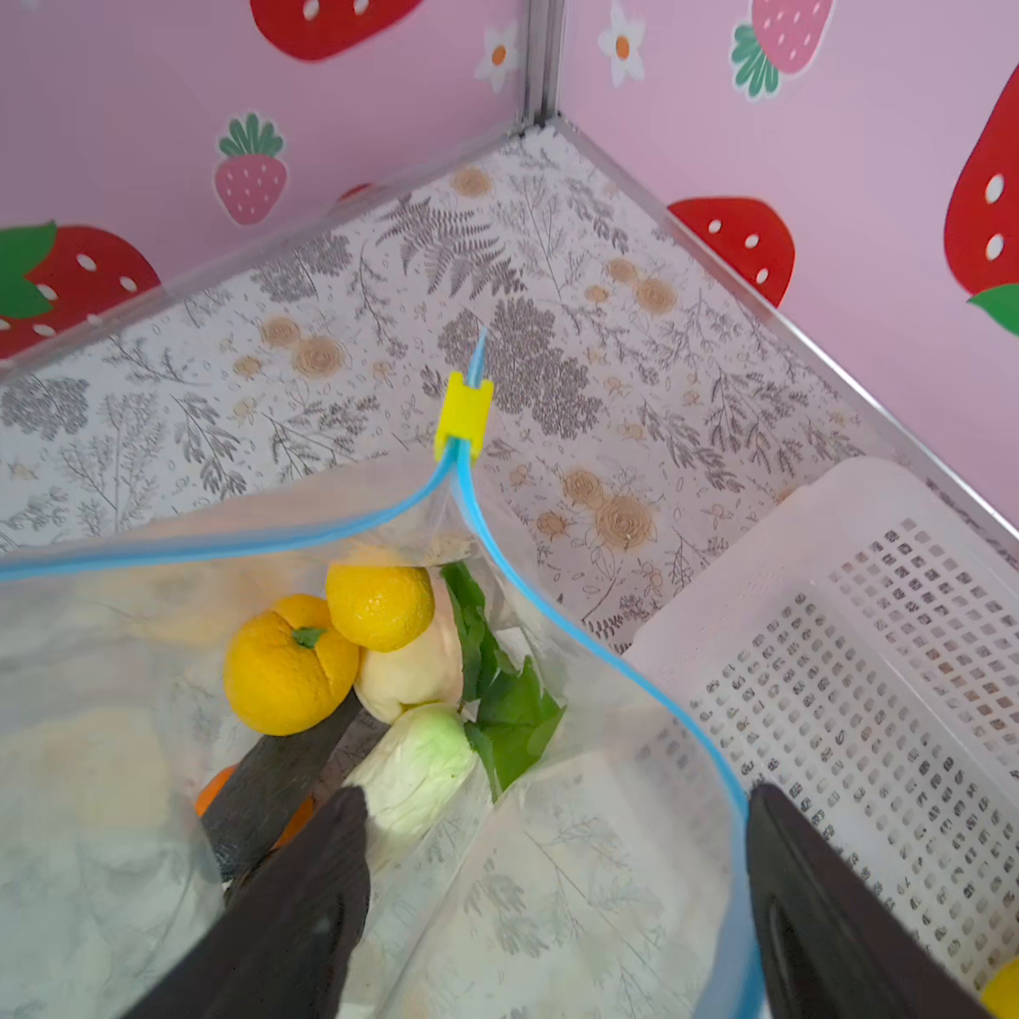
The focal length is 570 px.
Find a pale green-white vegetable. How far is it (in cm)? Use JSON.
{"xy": [421, 767], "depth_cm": 29.0}
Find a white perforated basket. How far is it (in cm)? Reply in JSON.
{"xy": [986, 706], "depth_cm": 37.5}
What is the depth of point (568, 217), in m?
0.569
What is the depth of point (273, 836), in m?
0.271
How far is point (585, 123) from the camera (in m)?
0.634
